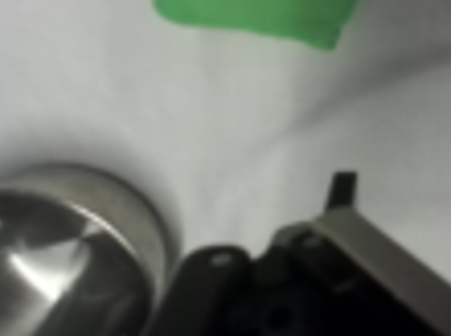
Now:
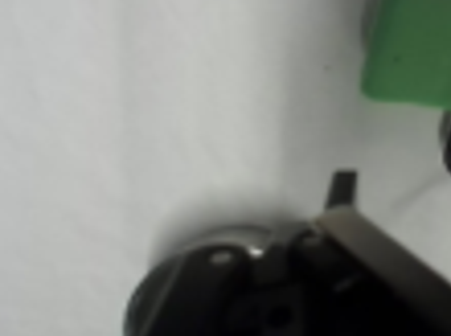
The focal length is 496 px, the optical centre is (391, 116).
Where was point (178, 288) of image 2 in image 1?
on the gripper
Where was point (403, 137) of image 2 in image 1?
[258, 71]
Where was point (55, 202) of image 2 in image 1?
out of view
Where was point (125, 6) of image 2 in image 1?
out of view
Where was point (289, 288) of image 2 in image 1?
on the gripper
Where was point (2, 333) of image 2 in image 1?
out of view
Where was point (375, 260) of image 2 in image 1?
on the gripper
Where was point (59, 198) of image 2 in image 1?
out of view
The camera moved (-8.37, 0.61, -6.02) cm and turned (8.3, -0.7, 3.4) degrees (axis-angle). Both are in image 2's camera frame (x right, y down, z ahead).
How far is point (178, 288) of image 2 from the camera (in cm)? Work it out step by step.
Same point in image 1: it moves with the camera, so can't triangulate
Estimated depth ≈ 9.2 cm
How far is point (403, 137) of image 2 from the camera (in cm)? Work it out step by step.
Same point in image 1: (258, 71)
Lens distortion: small
Corrected for the turn = (258, 71) rotated by (-8.3, 0.7, -3.4) degrees = (264, 151)
Parallax in x = 264 - 403 = -139 px
Pixels from centre = 264 - 391 = -127 px
Depth = (focal length · move right - pixels from centre · move ahead) / parallax = (496 · (-8.37) - (-127) · (-6.02)) / (-139) = (-4151.52 - 764.54) / (-139) = -4916.06 / (-139) = 35.4 cm
